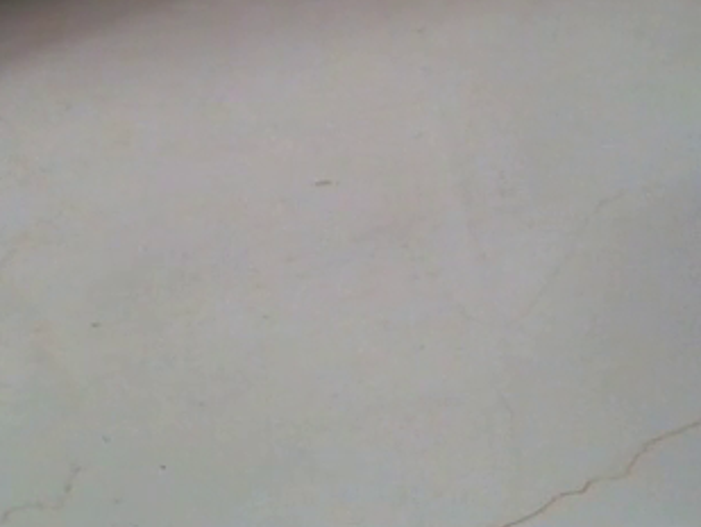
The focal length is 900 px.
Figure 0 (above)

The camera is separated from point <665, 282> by 26.5 centimeters.
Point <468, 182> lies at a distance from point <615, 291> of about 5.3 centimeters.
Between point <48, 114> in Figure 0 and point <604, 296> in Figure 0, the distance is 16.1 centimeters.
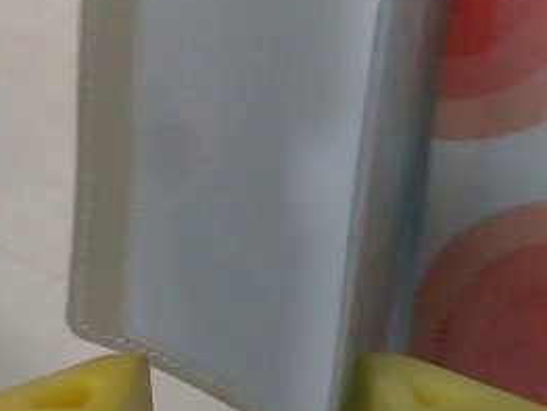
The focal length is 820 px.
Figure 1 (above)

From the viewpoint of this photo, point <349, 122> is 14.3 centimeters away.
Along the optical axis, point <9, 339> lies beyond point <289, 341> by 5.0 centimeters.
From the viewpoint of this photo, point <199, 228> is 16.6 centimeters away.
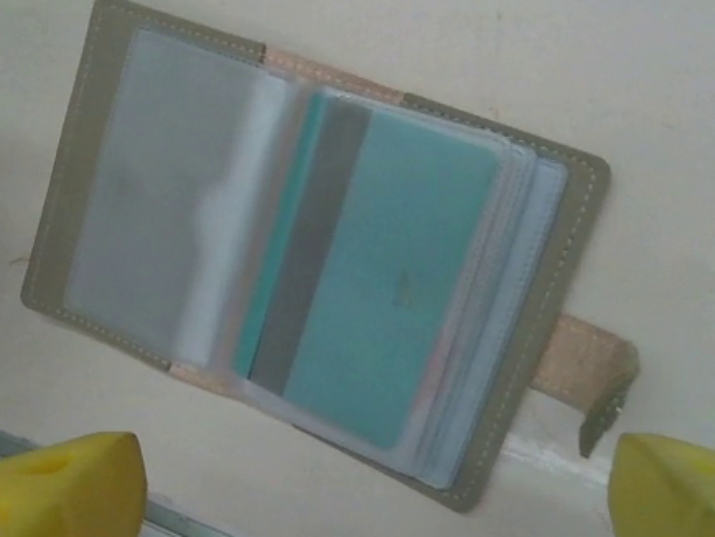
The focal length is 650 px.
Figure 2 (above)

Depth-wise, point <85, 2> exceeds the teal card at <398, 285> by 3.7 centimeters.
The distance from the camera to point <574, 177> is 16.2 centimeters.
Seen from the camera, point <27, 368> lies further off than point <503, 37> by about 6.9 centimeters.
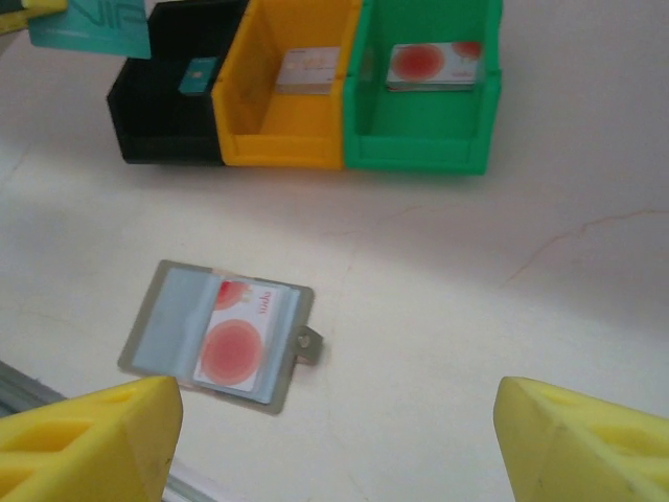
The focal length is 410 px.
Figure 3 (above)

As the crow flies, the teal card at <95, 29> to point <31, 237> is 25.6 centimeters.
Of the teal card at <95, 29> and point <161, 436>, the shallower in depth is point <161, 436>.
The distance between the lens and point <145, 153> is 42.1 centimeters.
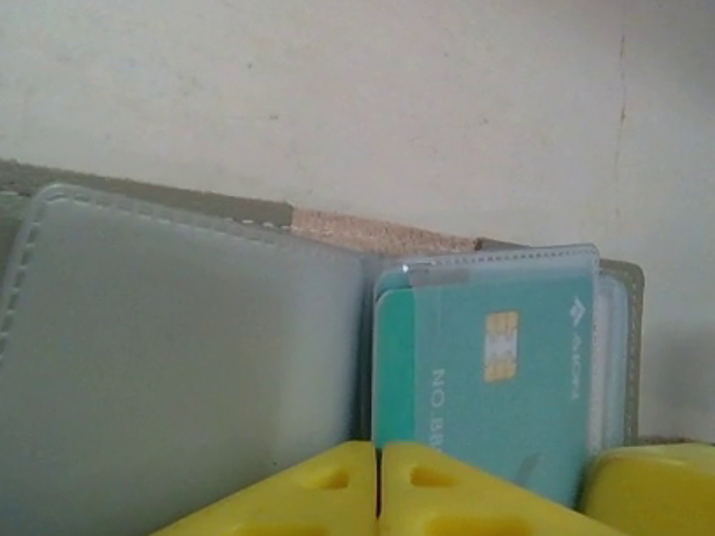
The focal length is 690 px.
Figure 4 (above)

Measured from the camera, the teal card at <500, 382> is 11.3 centimeters away.
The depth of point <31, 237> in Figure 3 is 45.5 centimeters.
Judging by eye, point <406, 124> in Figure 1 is 11.5 centimeters from the camera.
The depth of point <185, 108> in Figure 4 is 8.7 centimeters.
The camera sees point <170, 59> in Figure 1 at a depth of 16.0 centimeters.
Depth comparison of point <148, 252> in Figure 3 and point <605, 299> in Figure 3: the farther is point <148, 252> in Figure 3.
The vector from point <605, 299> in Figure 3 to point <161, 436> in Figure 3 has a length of 31.9 centimeters.
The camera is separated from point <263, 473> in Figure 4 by 8.9 centimeters.
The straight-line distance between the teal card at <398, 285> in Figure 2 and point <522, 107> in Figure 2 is 5.7 centimeters.
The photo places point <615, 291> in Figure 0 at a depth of 26.1 centimeters.
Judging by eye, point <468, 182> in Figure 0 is 25.2 centimeters from the camera.
